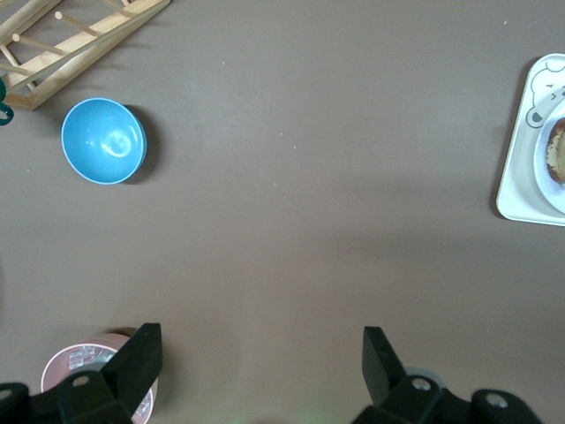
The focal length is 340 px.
Q1. How far is the spot at pixel (351, 409) from where the picture was taken?
A1. 67.6 cm.

Q2. So how far is the spot at pixel (207, 340) from the spot at pixel (271, 86)?
A2. 48.3 cm.

Q3. In this picture, how far from the camera is the spot at pixel (123, 326)?
A3. 66.3 cm.

Q4. Tell me if the spot at pixel (271, 86) is nearer to the camera than 20 cm. Answer yes or no.
A4. No.

Q5. camera to the spot at pixel (207, 340) distance pls
A5. 66.0 cm.

Q6. distance from camera to the spot at pixel (12, 304)?
A6. 66.3 cm.

Q7. How far away does the spot at pixel (317, 329) sit from the point where this was shot?
A7. 64.6 cm.

